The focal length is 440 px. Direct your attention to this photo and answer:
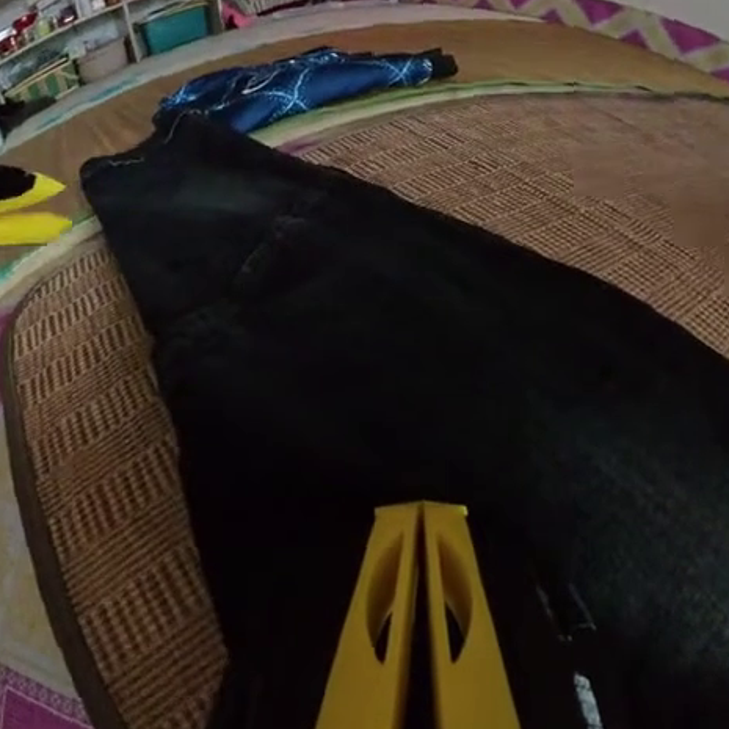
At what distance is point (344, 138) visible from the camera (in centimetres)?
52.7

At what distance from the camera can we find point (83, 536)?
0.689 ft

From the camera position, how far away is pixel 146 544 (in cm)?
20.4

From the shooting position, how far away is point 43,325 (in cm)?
35.0

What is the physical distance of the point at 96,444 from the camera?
0.25 m

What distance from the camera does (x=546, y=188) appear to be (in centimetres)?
41.8

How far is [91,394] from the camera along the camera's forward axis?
0.28 meters

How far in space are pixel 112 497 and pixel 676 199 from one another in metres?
0.60

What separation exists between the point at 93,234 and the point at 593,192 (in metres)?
0.52

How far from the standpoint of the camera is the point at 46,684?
0.16 m

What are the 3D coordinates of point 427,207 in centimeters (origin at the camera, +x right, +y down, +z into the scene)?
(5.1, -13.9, 38.5)

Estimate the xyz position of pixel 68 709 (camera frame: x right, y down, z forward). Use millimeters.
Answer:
(-163, 158, 152)

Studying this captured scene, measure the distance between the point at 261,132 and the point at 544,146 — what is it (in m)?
0.35

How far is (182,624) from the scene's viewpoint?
0.17 m

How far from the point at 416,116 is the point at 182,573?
0.60 metres

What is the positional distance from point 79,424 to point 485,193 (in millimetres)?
383

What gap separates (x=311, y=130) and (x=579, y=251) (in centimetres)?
38.3

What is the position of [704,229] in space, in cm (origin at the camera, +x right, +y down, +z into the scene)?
(34.2, -16.9, 38.4)
